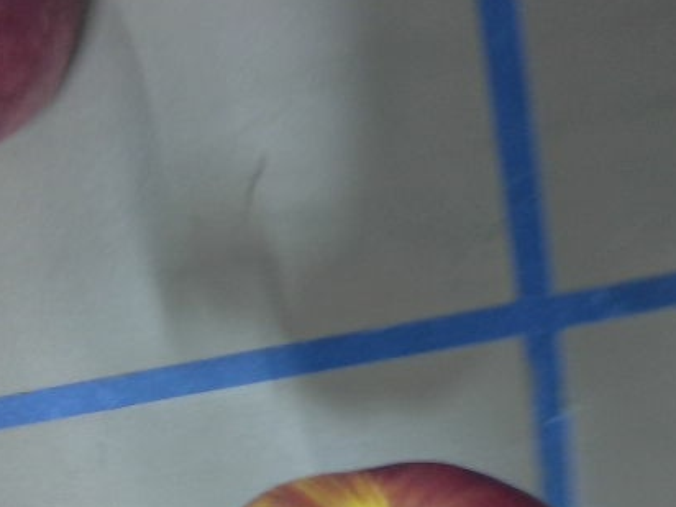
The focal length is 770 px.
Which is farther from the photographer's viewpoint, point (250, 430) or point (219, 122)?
point (250, 430)

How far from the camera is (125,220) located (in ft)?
0.762

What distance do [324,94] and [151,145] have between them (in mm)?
52

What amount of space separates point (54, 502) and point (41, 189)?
0.108 metres

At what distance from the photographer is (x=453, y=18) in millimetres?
212

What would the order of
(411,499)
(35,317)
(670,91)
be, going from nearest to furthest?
1. (411,499)
2. (670,91)
3. (35,317)

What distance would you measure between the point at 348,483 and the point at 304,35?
12.7cm

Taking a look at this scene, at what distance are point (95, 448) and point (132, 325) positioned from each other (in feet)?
0.154

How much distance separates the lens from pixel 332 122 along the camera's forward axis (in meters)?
0.221

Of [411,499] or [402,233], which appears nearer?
[411,499]

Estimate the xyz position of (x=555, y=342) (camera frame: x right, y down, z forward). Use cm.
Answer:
(6.7, 2.8, 23.6)

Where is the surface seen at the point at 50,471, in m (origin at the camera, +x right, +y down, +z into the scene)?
(-0.097, 0.074, 0.257)

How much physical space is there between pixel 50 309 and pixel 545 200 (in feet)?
0.510

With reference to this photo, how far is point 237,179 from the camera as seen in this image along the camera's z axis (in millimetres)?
227

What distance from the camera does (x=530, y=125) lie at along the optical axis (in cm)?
21.9

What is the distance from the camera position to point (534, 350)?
0.780ft

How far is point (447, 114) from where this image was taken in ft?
0.720

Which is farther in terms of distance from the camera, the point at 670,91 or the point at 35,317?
the point at 35,317

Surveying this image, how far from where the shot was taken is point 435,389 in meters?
0.243

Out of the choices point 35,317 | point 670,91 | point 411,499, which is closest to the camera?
point 411,499

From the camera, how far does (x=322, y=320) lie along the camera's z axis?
0.238 metres

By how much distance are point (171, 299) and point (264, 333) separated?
0.031m

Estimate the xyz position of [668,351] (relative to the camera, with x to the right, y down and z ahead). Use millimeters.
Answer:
(102, 31, 236)
